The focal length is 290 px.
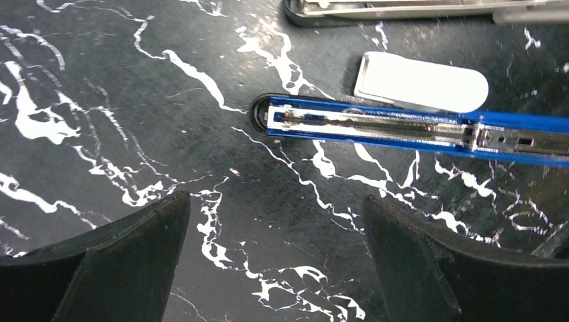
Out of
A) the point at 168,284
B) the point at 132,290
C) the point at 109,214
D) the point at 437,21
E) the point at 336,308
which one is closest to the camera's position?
the point at 132,290

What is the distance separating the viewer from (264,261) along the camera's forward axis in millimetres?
226

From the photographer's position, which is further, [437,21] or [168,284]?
[437,21]

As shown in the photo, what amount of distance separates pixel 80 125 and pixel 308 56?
0.525 feet

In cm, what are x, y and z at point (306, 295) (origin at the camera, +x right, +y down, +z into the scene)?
(2.2, 10.7, 23.5)

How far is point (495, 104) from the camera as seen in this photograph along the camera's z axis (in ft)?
0.66

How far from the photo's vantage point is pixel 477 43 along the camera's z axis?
0.625 feet

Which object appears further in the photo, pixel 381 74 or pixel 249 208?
pixel 249 208

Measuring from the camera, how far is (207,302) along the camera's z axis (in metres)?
0.23

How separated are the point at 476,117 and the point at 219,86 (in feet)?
0.54

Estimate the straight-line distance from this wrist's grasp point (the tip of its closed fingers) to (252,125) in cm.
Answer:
6.7

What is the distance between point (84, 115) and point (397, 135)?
206 mm

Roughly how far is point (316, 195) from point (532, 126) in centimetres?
14.4

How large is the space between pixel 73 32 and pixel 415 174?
0.815 feet

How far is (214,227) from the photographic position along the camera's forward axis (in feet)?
0.71

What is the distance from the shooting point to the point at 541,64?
0.20 metres

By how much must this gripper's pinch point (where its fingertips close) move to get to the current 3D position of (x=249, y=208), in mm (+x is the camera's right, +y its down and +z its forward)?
(-19, 15, 64)

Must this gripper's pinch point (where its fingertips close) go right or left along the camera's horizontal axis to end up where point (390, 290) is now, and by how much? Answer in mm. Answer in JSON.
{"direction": "right", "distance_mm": 46}

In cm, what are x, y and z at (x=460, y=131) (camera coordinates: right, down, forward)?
(11.3, -2.0, 17.9)

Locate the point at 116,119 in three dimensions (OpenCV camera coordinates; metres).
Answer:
(-0.109, -0.030, 0.194)

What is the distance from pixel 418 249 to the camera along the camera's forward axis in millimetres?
90

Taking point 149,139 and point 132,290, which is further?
point 149,139

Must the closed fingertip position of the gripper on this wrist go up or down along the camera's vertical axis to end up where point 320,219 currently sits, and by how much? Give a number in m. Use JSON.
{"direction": "down", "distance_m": 0.024}

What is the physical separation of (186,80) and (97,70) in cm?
5.7

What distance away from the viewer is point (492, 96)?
200 millimetres

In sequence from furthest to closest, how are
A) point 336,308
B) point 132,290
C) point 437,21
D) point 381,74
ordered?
1. point 336,308
2. point 437,21
3. point 381,74
4. point 132,290

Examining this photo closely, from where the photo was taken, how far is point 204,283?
0.751 ft
